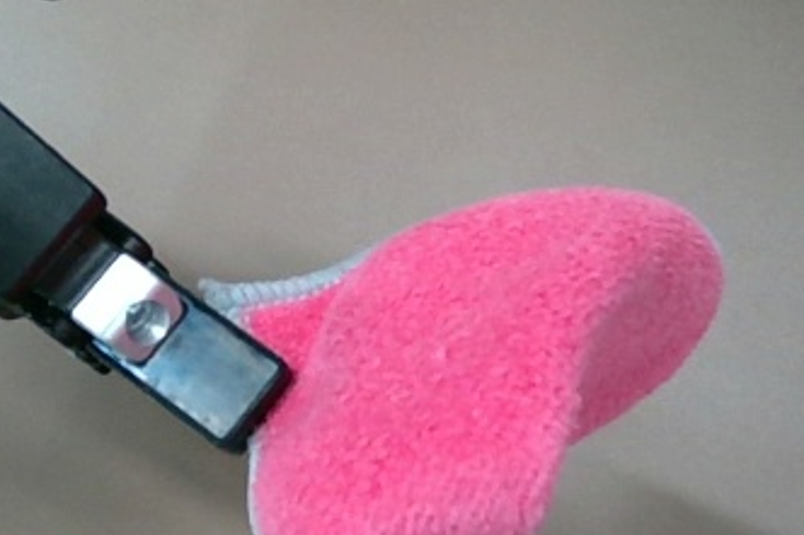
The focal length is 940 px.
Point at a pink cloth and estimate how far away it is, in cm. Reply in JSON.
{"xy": [492, 364], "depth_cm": 15.4}
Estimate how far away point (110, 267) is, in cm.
19.0
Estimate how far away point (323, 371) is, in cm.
16.5
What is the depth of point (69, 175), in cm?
19.0
